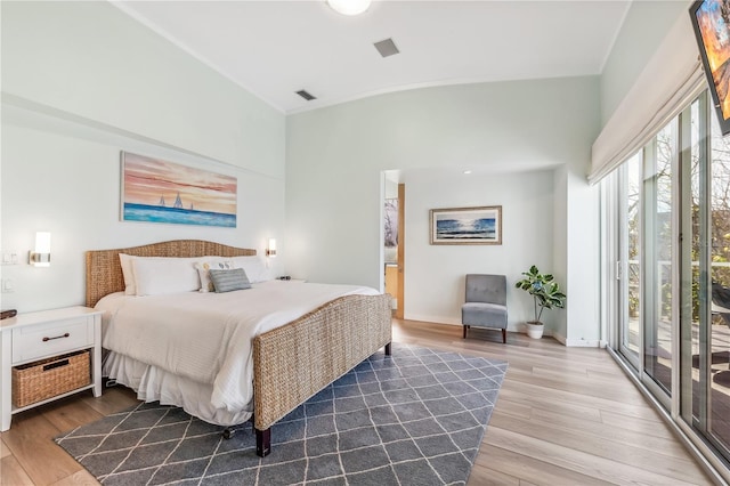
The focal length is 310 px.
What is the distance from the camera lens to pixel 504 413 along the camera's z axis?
2.25 metres

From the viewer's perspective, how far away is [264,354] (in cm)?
178

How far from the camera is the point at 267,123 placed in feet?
14.9

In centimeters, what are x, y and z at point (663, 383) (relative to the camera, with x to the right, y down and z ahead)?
(231, 109, 240)

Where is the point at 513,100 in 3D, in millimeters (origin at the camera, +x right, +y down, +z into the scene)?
(1837, -1752, 3820)

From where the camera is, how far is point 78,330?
2357mm

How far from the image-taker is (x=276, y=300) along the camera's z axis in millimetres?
2541

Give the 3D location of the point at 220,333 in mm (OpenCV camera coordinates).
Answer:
(-910, 572, 1953)

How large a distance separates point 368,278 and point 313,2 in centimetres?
313

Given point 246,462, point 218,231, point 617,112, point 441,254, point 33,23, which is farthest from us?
point 441,254

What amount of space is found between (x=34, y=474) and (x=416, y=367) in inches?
105

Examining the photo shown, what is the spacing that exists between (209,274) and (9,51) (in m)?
2.11

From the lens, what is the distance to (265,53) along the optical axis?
3.39m

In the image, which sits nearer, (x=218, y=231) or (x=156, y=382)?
(x=156, y=382)

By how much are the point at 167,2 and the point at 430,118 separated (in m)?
2.98

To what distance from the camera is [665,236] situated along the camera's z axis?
233cm

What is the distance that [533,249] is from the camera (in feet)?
14.1

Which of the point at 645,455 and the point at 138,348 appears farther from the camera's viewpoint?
the point at 138,348

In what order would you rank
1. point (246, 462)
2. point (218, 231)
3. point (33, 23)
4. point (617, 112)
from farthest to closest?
point (218, 231) → point (617, 112) → point (33, 23) → point (246, 462)

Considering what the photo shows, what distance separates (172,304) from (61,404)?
1.08m

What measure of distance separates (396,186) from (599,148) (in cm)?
335

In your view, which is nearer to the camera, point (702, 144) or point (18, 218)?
point (702, 144)

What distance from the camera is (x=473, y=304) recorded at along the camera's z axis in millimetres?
4184
